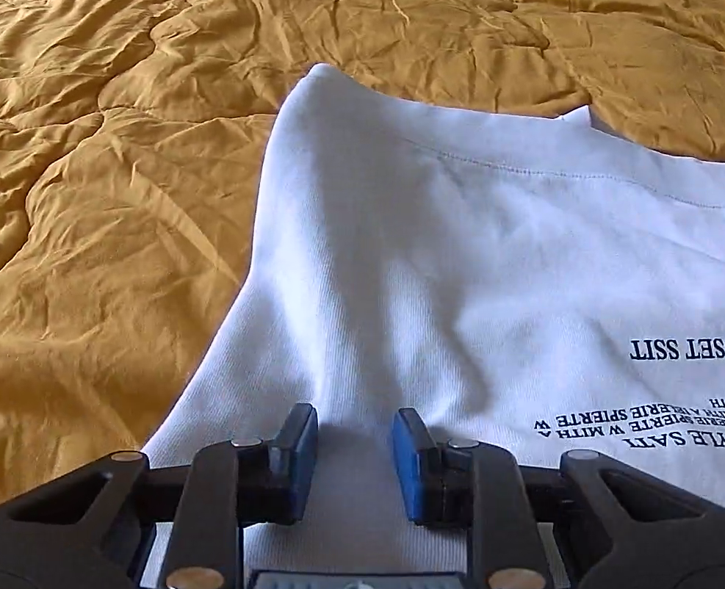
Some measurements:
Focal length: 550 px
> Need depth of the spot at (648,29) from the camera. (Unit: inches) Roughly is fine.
20 inches
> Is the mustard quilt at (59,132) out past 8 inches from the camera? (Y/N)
Y
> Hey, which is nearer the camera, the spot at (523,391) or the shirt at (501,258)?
The spot at (523,391)
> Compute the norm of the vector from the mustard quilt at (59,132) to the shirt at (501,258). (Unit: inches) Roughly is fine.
11 inches
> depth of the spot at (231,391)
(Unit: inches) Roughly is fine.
6 inches
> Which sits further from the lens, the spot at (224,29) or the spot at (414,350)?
The spot at (224,29)
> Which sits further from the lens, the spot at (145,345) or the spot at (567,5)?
The spot at (567,5)
